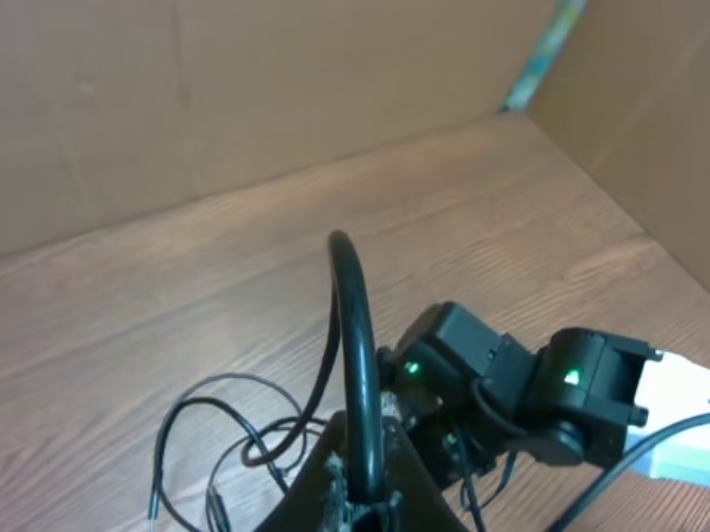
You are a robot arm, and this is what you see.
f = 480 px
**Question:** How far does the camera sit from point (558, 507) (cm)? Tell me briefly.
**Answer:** About 58.8 centimeters.

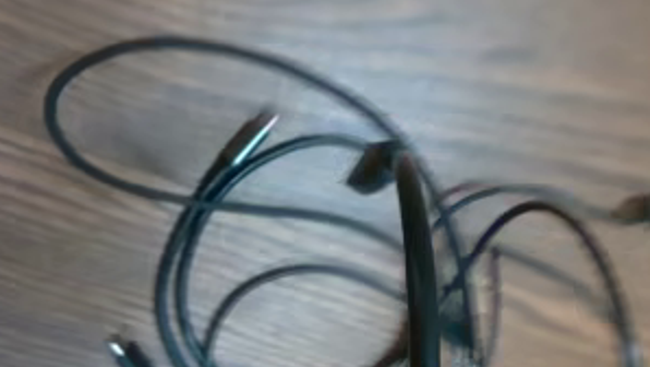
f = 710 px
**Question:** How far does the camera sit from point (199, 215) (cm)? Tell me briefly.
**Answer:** About 33.2 centimeters.

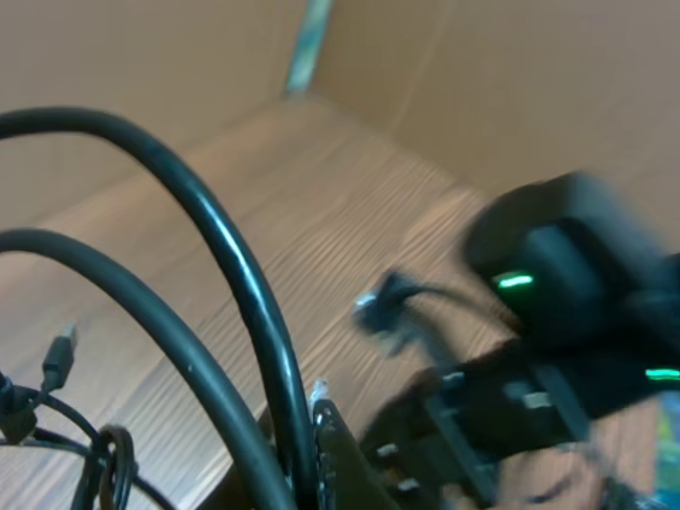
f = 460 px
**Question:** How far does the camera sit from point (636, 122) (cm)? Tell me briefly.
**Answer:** About 72.0 centimeters.

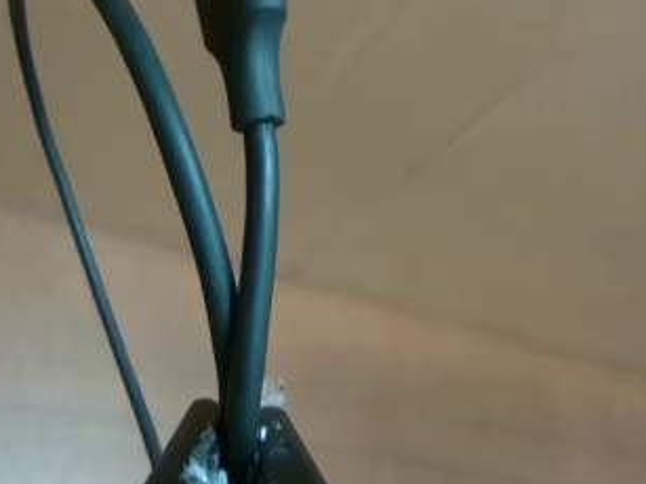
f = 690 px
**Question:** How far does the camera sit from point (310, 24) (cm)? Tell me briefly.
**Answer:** About 43.7 centimeters.

